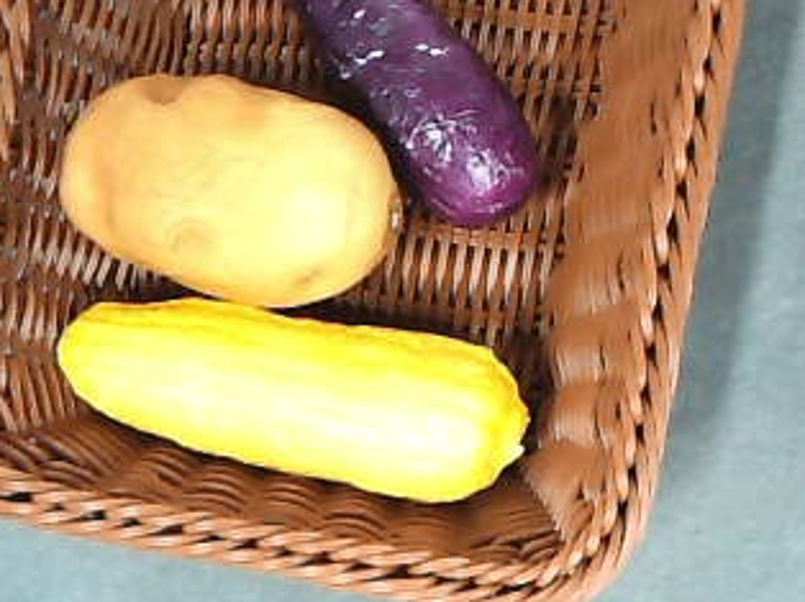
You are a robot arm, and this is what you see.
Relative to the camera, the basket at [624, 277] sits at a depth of 11.7 inches.
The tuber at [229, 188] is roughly 2.2 inches across.
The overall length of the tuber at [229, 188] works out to 3.6 inches.
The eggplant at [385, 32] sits 12.0 inches from the camera.
